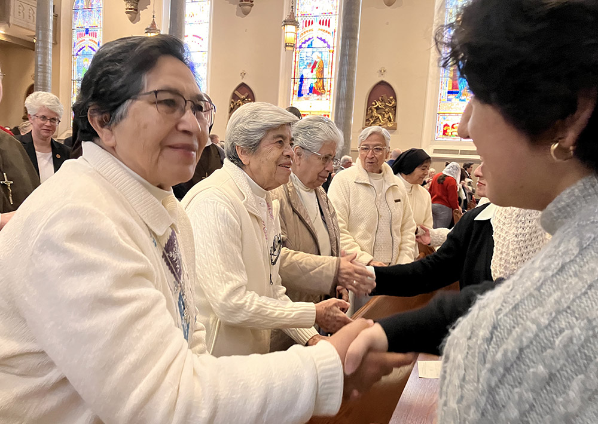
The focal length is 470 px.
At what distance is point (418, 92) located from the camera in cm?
1285

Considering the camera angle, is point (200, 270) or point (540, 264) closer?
point (540, 264)

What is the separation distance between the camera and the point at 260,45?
556 inches

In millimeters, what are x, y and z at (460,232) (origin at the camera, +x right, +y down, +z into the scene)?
(763, 97, 2201)

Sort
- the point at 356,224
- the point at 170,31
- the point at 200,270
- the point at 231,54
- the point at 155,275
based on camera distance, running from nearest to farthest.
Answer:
the point at 155,275 < the point at 200,270 < the point at 356,224 < the point at 170,31 < the point at 231,54

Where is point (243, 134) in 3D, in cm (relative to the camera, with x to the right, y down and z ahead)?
(-26, -37, 222)

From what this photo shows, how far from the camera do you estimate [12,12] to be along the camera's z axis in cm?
1350

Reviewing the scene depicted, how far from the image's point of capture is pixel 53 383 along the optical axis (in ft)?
3.11

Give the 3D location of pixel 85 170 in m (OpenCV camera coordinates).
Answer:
(-0.48, -0.09, 1.05)

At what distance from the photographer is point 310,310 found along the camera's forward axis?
1982 mm

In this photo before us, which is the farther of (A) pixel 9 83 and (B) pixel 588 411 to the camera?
(A) pixel 9 83

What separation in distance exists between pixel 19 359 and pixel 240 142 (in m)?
1.44

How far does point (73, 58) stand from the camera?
1543cm

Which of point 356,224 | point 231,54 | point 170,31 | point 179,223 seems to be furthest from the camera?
point 231,54

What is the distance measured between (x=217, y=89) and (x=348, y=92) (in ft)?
18.4

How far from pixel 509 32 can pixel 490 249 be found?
4.70ft

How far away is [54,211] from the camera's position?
2.94 ft

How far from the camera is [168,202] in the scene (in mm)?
1331

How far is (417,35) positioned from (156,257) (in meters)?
13.0

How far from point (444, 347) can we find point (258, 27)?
14594mm

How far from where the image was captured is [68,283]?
852mm

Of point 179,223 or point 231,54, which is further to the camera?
point 231,54

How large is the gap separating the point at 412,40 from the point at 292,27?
11.5ft
